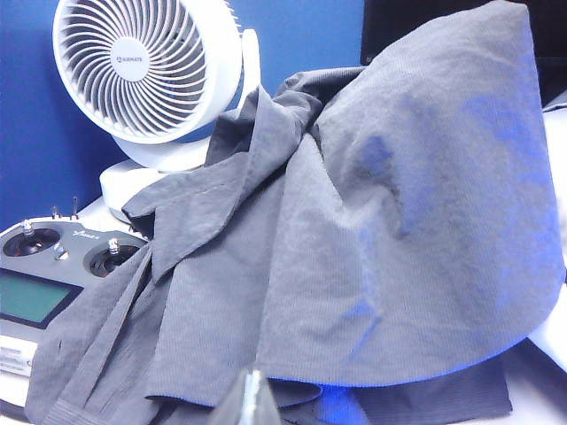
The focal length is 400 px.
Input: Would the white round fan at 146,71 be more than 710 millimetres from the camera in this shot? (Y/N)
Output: N
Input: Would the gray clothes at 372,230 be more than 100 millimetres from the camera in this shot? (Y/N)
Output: Y
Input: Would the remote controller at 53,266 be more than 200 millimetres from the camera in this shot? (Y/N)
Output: Y
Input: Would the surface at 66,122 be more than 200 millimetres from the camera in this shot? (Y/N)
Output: Y
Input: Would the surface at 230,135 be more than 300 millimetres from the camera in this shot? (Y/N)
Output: Y
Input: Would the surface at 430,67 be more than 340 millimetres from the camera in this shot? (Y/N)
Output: N
